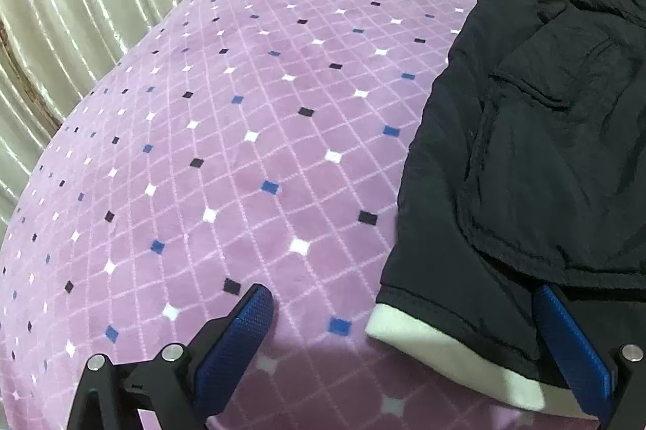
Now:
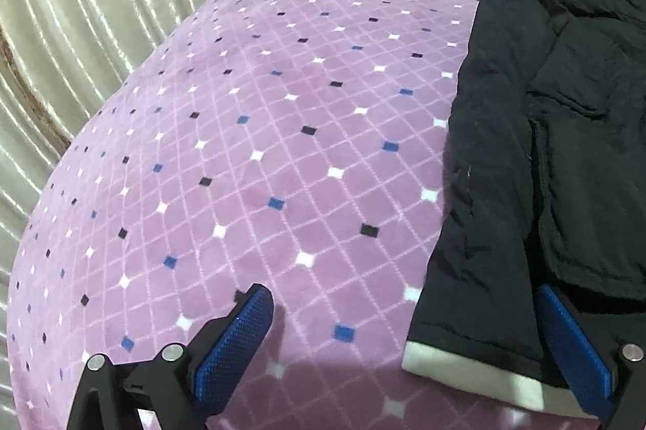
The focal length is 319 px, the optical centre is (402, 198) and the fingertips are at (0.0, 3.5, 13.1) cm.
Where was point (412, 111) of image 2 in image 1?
[414, 97]
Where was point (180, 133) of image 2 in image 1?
[172, 113]
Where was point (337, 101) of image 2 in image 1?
[337, 83]
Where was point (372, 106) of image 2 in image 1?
[373, 89]
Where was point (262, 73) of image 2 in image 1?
[259, 53]
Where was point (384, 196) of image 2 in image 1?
[384, 182]
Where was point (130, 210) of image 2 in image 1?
[117, 193]
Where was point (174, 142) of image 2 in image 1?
[166, 122]
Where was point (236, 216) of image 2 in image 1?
[228, 200]
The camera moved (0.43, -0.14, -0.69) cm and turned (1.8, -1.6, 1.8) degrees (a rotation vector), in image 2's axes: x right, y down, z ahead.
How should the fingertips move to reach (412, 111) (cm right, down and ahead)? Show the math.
Match in image 1: (414, 97)
Lens distortion: small
With the camera's turn undone = (414, 97) rotated by (-1.8, 1.6, -1.8) degrees = (420, 107)
Disparity in x = 420 - 412 = 8 px, too small to triangulate
Depth by eye ≈ 18.7 cm
Right of the camera = (x - centre x) × depth / focal length = (412 - 402) × 18.7 / 319 = 0.6 cm
Down from the camera = (y - centre y) × depth / focal length = (111 - 198) × 18.7 / 319 = -5.1 cm
Offset = (right, down, depth) - fingertips = (0.6, -5.1, 18.7) - (0.0, 3.5, 13.1) = (0.6, -8.6, 5.6) cm
Between the fingers? no
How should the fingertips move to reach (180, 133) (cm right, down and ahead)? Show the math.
Match in image 1: (172, 113)
Lens distortion: too large to triangulate
Depth by eye ≈ 17.6 cm
Right of the camera ≈ -15.2 cm
Down from the camera ≈ -4.5 cm
Offset = (right, down, depth) - fingertips = (-15.2, -4.5, 17.6) - (0.0, 3.5, 13.1) = (-15.2, -8.0, 4.5) cm
Between the fingers? no
